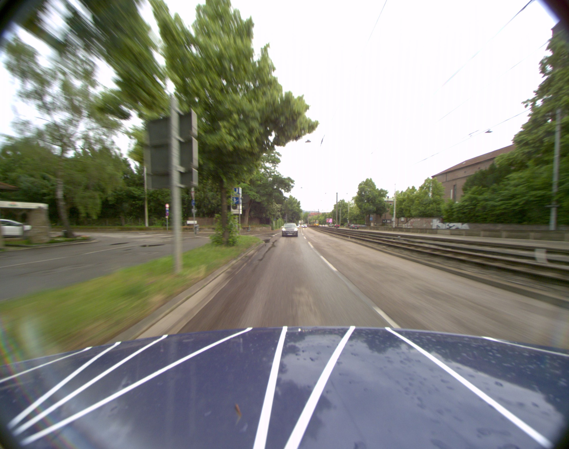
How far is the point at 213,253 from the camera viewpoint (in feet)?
28.2

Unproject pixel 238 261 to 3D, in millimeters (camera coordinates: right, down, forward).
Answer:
(-1918, 1398, 8157)

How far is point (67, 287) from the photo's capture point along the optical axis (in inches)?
192

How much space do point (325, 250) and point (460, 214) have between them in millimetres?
23952

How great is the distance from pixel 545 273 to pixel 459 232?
71.4 ft

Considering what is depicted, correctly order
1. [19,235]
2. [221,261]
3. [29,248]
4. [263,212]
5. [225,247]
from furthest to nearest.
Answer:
[263,212], [19,235], [29,248], [225,247], [221,261]

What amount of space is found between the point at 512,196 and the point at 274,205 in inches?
1315

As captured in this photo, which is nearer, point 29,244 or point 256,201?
point 29,244

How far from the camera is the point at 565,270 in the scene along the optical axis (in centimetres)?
618

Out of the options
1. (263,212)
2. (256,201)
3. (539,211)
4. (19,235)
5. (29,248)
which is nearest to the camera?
(29,248)

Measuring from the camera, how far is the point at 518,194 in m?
18.0

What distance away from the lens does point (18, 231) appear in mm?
15767

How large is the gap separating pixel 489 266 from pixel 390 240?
32.9 ft

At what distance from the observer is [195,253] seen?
29.2 feet

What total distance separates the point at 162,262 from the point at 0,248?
10.6m

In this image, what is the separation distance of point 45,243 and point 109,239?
5.48 meters

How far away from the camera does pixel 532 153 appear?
19.5 metres

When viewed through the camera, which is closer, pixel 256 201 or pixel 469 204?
pixel 469 204

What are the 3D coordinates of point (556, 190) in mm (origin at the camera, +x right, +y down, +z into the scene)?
(22021, -2936, 16268)

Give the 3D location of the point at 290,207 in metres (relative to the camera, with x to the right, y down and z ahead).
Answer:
(1.80, -7.49, 78.86)

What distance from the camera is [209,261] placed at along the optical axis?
7.36 metres

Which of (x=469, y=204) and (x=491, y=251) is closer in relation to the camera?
(x=491, y=251)

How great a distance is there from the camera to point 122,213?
2965 cm
